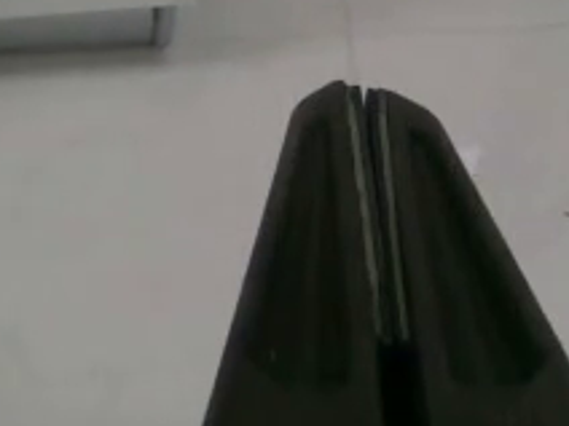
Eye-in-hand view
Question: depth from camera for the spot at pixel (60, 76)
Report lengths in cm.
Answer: 90.0

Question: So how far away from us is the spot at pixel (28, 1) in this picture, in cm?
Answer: 82.3

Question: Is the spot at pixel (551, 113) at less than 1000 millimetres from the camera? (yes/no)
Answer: Yes.

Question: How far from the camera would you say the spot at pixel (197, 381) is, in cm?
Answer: 73.3

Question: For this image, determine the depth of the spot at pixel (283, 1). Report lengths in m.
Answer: 0.943

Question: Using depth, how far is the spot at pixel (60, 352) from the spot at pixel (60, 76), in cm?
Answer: 30.1

